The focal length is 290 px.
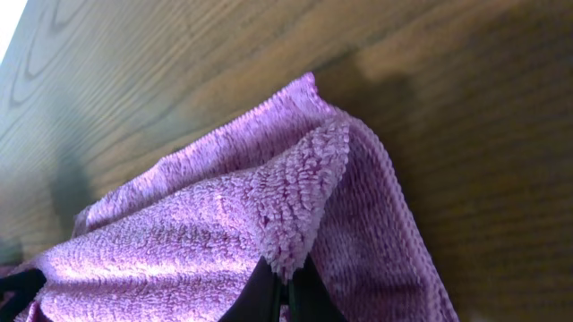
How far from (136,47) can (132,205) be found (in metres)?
0.113

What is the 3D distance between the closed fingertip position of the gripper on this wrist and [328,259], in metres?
0.021

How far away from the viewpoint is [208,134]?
0.154 meters

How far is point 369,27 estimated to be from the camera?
10.7 cm

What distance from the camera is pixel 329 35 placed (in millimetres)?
117

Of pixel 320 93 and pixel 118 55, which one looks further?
pixel 118 55

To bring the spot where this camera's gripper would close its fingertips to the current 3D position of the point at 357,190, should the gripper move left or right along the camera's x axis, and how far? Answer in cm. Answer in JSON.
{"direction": "right", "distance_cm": 2.6}

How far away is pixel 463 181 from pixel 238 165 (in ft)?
0.302

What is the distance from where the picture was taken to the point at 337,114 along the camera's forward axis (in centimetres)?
10.8

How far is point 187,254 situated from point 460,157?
12.1 cm

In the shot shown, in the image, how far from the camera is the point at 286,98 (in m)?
0.122

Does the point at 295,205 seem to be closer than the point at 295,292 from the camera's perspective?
No

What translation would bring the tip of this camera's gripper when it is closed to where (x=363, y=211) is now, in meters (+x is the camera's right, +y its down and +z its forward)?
(0.028, -0.017, 0.005)

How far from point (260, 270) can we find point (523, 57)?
0.304ft

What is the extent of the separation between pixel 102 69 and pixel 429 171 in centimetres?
26.4

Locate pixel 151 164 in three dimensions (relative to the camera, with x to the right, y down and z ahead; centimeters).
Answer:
(-8.9, 0.3, 19.4)

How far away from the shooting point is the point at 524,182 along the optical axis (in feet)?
0.262

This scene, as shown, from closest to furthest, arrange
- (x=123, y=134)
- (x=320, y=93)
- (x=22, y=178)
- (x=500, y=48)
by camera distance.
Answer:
(x=500, y=48) → (x=320, y=93) → (x=123, y=134) → (x=22, y=178)

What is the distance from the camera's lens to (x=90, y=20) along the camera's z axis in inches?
10.27

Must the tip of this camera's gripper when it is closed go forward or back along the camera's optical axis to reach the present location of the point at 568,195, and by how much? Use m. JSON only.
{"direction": "back", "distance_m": 0.020}

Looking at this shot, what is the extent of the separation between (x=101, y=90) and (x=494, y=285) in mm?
285

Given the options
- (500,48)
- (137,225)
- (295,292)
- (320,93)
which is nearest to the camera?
(295,292)

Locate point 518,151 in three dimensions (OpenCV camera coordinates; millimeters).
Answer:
(66, -2, 81)

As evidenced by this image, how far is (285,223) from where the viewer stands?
8.9cm

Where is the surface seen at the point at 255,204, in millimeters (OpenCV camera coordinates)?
(-10, 16, 102)

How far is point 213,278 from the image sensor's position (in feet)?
0.437
